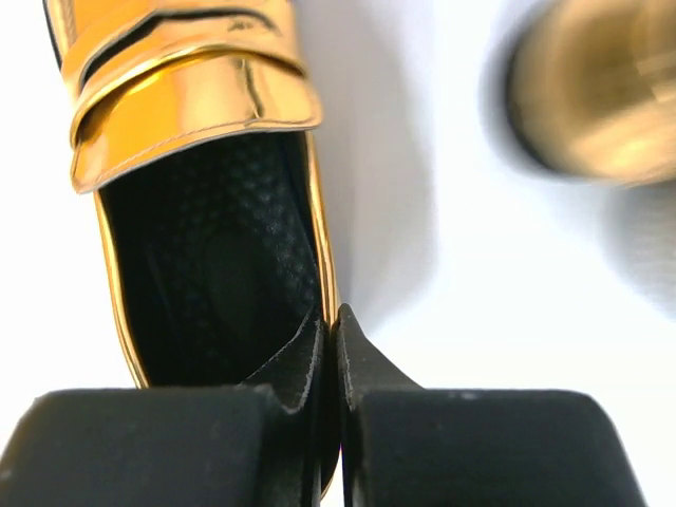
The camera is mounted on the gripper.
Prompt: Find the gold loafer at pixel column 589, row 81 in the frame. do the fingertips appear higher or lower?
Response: Lower.

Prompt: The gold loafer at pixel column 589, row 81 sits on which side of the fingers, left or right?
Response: Right.

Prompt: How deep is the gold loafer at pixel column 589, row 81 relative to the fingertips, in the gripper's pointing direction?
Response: 0.020 m.

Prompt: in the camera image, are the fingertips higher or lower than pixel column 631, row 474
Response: Higher.

